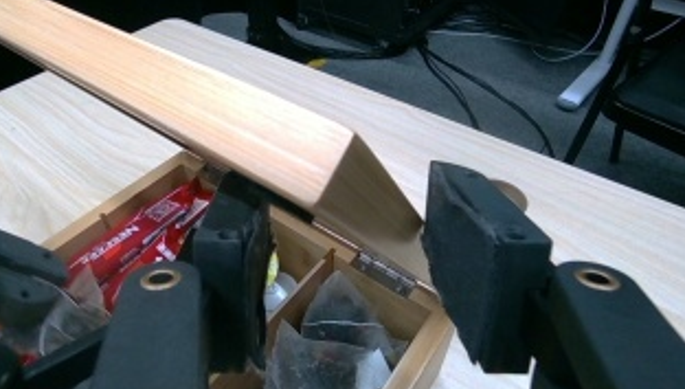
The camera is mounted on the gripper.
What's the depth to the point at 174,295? roughly 0.064 m
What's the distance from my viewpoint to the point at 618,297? roughly 0.067 m
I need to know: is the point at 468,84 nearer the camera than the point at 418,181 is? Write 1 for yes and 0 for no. 0
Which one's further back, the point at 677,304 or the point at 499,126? the point at 499,126
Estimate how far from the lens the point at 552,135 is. roughly 1.566 m
